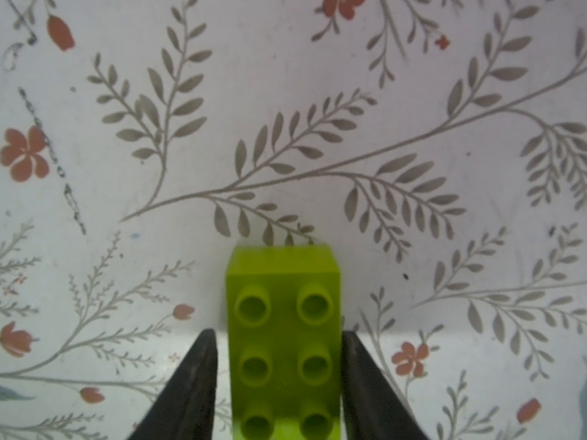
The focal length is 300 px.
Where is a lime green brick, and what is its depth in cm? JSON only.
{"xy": [283, 281], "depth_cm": 8.4}
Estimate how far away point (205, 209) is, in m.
0.100
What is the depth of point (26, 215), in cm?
9.9
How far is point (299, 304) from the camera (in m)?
0.081
